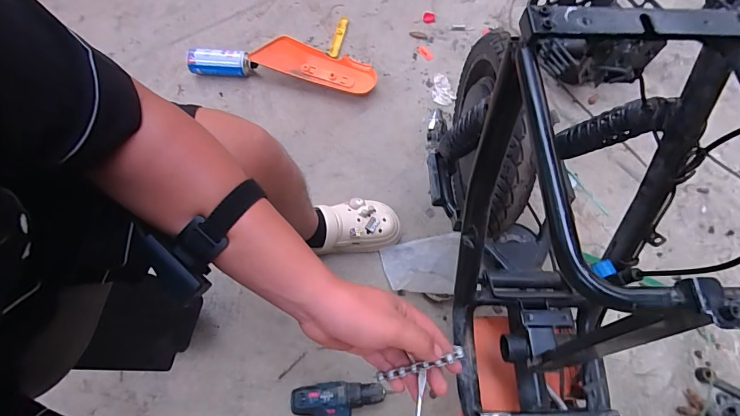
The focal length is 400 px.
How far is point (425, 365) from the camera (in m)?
0.391
